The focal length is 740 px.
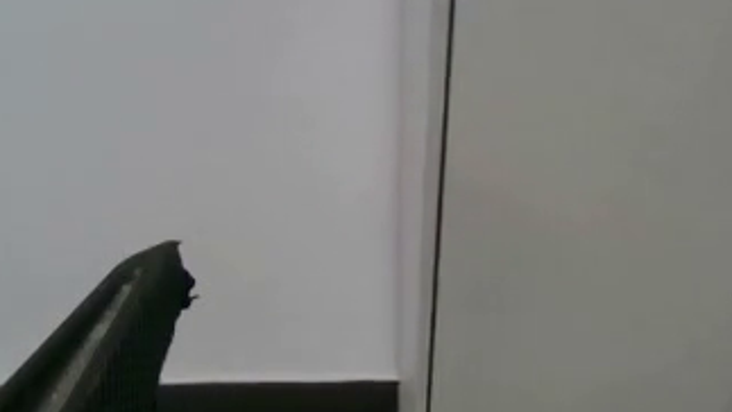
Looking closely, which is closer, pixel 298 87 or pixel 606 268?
pixel 606 268

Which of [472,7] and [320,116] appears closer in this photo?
[472,7]

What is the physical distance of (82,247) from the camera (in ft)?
2.16

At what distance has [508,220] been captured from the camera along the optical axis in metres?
0.37

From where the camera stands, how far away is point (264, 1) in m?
0.55

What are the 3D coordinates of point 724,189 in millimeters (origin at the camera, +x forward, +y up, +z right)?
(369, 9, 180)

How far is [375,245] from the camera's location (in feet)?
2.16

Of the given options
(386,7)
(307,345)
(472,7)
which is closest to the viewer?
(472,7)

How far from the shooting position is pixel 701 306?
411mm

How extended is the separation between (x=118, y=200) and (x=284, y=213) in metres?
0.14

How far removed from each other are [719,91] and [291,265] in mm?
416

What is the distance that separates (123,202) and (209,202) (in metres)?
0.07

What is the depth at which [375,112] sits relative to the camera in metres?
0.59

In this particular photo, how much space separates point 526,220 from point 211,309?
15.91 inches

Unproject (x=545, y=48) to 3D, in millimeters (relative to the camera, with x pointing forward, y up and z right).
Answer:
(325, 67, 76)

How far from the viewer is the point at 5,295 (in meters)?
0.68

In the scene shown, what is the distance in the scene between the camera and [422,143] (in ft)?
1.17

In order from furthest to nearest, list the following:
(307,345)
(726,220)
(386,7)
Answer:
(307,345), (386,7), (726,220)

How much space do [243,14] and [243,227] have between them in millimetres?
182

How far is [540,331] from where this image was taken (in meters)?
0.42

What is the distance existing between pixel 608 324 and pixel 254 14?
1.081ft

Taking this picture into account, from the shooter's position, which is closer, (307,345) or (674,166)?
(674,166)

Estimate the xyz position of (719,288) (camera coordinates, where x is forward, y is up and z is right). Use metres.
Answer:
(0.404, -0.046, 0.197)
